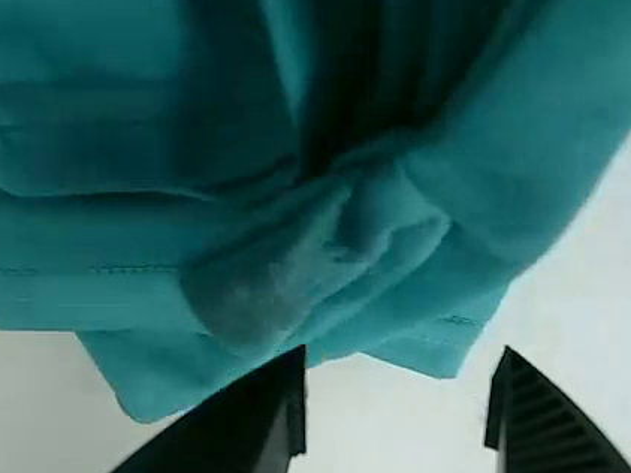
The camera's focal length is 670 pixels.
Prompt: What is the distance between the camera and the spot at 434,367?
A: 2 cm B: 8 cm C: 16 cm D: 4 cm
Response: C: 16 cm

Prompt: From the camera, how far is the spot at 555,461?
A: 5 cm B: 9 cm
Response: B: 9 cm

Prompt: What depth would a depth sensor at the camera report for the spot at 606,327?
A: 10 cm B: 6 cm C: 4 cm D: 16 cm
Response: D: 16 cm

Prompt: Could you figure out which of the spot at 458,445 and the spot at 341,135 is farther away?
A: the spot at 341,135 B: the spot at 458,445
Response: B: the spot at 458,445

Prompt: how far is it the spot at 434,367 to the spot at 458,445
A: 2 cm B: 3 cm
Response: B: 3 cm

